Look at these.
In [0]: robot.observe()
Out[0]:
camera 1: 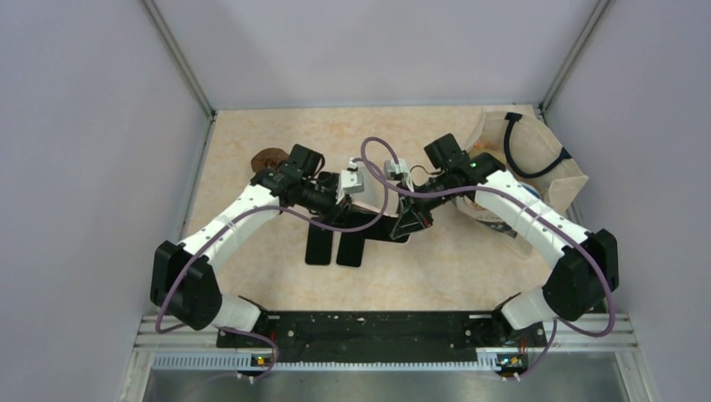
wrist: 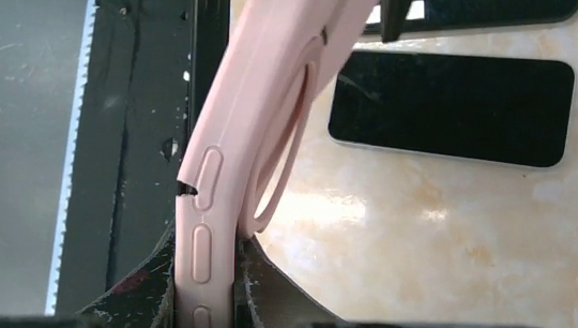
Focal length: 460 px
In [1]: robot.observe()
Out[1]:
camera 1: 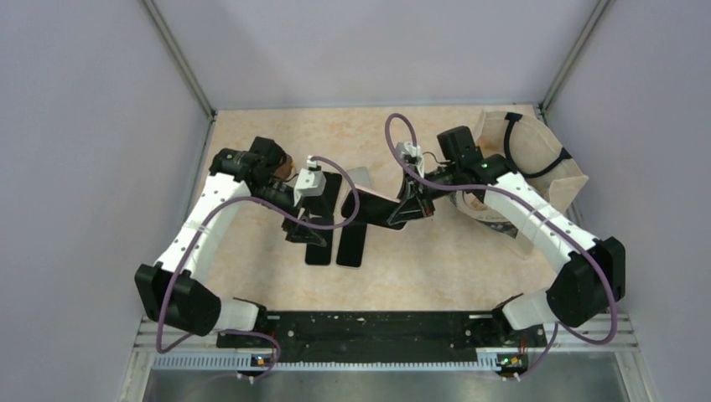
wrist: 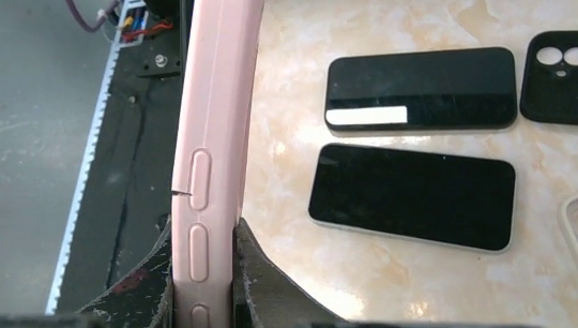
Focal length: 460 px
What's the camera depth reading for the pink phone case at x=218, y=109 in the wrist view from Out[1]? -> 8.8 centimeters from the camera.
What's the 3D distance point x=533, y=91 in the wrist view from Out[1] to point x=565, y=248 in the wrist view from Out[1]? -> Close to 12.1 centimeters.
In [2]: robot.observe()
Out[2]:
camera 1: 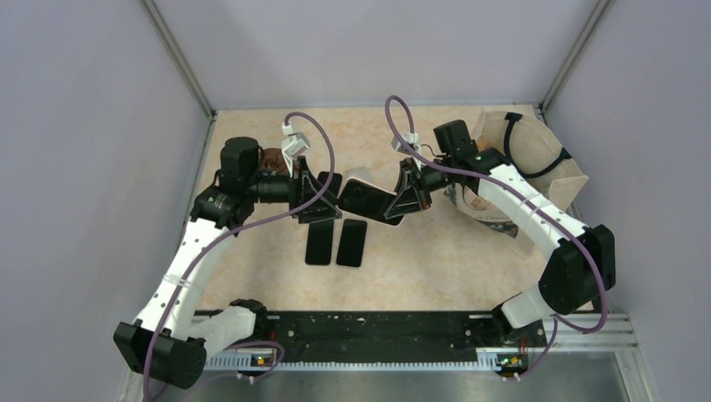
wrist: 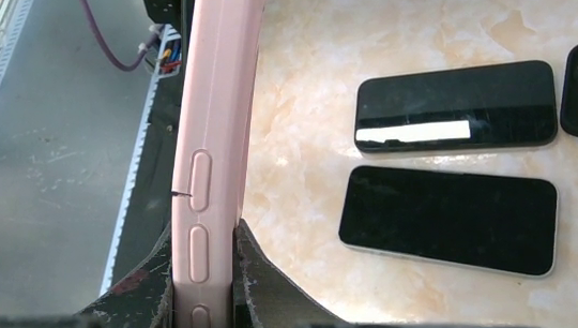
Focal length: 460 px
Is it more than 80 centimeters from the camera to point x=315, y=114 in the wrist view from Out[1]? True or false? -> false
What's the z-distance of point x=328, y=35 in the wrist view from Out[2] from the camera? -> Roughly 48.8 centimeters from the viewpoint.
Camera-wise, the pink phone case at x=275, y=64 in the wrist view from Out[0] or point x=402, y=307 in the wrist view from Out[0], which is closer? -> It looks like the pink phone case at x=275, y=64 in the wrist view from Out[0] is nearer.
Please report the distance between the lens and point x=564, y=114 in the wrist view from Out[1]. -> Point x=564, y=114 in the wrist view from Out[1] sits about 36.9 centimeters away.
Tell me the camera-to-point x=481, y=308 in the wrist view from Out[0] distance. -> The camera is 30.5 centimeters from point x=481, y=308 in the wrist view from Out[0].
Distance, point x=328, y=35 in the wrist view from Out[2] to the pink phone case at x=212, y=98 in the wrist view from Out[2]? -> It comes to 42.2 centimeters.
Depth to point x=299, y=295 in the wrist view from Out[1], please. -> Looks like 8.8 centimeters.
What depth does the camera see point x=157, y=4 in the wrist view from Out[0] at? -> About 42.1 centimeters from the camera.
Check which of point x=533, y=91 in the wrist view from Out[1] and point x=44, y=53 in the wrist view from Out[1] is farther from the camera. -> Probably point x=44, y=53 in the wrist view from Out[1].
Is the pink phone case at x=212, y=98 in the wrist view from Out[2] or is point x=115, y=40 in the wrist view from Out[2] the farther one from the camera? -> Point x=115, y=40 in the wrist view from Out[2] is more distant.
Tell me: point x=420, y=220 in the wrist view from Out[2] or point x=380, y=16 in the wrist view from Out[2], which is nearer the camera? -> Pretty sure it's point x=420, y=220 in the wrist view from Out[2].
